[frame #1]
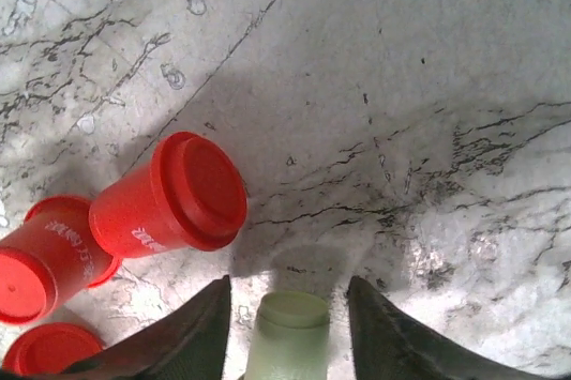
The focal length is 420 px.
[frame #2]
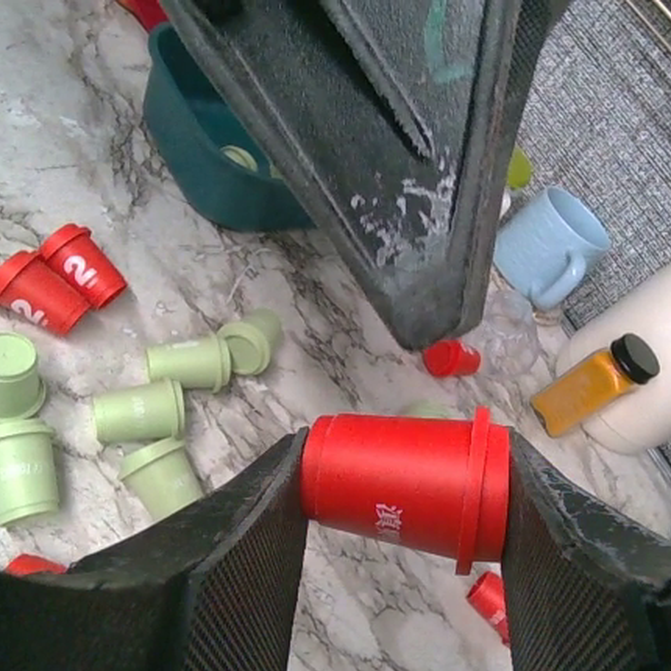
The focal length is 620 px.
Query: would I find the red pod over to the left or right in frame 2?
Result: Left.
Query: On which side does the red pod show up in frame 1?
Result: Left.
